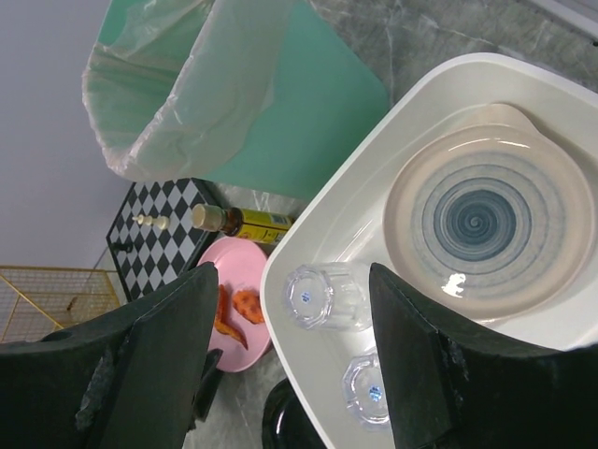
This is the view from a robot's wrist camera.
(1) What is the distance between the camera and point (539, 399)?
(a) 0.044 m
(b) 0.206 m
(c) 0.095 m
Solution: (a)
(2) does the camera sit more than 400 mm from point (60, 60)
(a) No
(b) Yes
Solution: (b)
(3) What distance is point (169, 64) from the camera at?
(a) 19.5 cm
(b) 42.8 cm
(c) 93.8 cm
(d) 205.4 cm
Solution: (b)
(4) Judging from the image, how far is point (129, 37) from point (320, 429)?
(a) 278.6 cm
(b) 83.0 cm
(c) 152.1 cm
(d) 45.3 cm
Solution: (d)
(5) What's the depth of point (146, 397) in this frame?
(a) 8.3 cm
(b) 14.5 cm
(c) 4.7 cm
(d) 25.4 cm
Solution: (a)
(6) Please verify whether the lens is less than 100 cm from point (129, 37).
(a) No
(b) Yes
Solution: (b)
